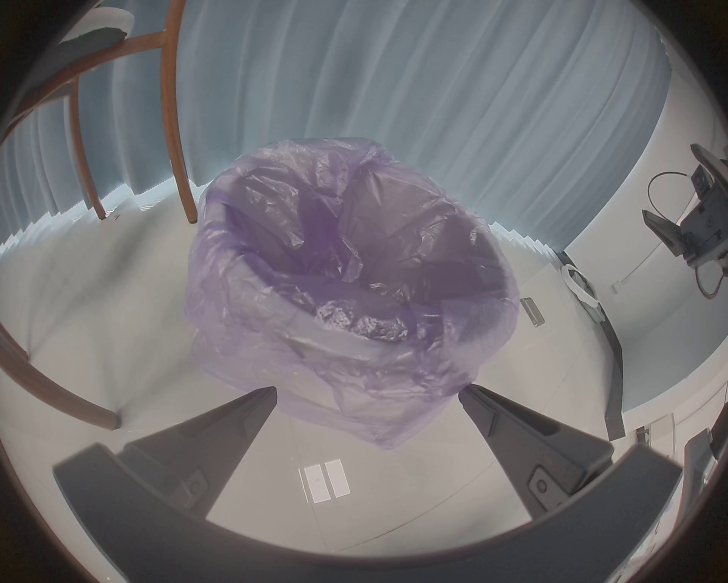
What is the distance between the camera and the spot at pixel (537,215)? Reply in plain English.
That's 32.8 in.

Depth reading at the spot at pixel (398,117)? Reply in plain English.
About 17.1 in from the camera.

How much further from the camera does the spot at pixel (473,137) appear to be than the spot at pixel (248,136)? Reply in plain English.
4.1 in, approximately.

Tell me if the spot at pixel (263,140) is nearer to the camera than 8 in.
No.

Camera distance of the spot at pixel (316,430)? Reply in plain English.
The spot at pixel (316,430) sits about 8.9 in away.

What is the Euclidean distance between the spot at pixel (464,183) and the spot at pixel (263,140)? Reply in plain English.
The distance is about 27.1 in.

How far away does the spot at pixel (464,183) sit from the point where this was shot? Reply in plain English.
About 25.3 in from the camera.

